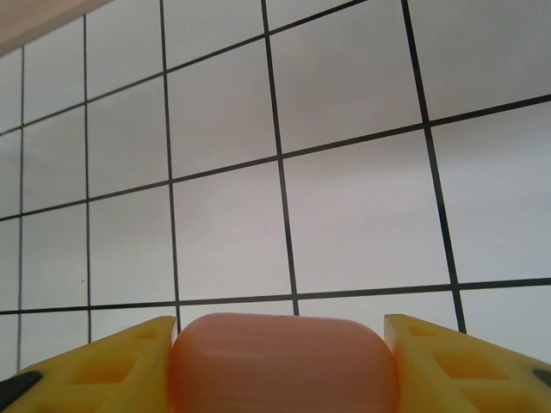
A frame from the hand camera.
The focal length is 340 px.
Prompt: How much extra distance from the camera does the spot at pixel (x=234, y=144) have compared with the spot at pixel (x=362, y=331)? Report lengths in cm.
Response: About 18.6 centimeters.

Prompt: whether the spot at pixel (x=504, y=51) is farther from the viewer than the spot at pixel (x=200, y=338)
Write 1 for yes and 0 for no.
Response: 1

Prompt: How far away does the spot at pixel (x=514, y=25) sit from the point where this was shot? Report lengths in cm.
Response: It's roughly 19.9 centimeters from the lens.

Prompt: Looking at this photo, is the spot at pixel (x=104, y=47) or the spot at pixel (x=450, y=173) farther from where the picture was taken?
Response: The spot at pixel (x=104, y=47) is further away.

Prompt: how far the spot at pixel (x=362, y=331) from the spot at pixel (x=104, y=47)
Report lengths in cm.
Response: About 37.1 centimeters.

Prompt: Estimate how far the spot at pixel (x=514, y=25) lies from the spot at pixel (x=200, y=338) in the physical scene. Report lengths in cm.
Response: My estimate is 24.3 centimeters.

